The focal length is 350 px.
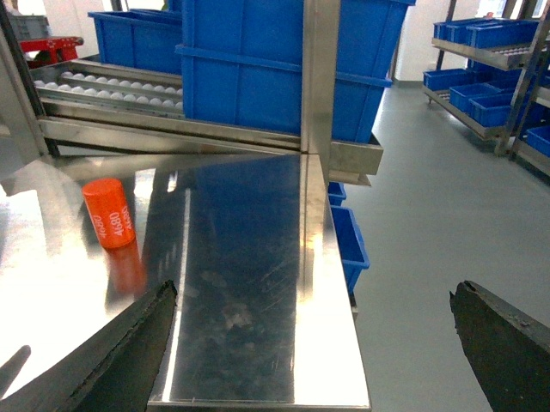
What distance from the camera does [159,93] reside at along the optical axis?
105.0cm

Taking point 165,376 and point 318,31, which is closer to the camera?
point 165,376

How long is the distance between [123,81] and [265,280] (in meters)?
1.012

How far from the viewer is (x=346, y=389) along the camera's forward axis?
0.950 ft

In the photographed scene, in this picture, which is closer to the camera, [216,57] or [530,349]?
[530,349]

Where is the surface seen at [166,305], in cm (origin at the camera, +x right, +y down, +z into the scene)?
(-3.3, 2.6, 9.8)

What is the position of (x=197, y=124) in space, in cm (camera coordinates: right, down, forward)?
(-19.1, -20.6, 78.0)

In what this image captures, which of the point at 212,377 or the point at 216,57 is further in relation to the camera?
the point at 216,57

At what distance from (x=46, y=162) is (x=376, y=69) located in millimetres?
739

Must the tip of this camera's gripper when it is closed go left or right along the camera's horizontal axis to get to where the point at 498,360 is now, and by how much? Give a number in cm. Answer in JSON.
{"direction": "right", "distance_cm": 4.2}

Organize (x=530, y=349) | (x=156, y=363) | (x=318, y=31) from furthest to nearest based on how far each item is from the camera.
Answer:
1. (x=318, y=31)
2. (x=156, y=363)
3. (x=530, y=349)

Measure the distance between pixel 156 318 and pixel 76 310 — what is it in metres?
0.342

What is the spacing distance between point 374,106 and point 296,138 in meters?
0.191

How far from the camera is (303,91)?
0.690m

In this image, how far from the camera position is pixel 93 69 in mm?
1142

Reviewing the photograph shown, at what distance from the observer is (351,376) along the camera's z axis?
11.81 inches

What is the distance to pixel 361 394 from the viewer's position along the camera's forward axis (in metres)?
0.286

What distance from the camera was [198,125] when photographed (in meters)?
0.782

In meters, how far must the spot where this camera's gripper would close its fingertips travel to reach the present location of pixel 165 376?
0.256

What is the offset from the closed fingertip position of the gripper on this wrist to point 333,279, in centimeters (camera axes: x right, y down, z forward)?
(5.4, 5.5, 30.9)

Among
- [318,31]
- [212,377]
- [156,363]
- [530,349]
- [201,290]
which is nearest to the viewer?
[530,349]

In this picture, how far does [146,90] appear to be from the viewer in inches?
41.62

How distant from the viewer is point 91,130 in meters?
0.755

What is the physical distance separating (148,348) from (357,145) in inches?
30.61

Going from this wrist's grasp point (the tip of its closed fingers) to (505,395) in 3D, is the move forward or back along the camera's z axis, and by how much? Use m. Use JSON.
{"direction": "back", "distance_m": 0.022}

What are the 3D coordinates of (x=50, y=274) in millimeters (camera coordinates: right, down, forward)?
(-280, 73, 416)

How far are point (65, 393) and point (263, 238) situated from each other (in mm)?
423
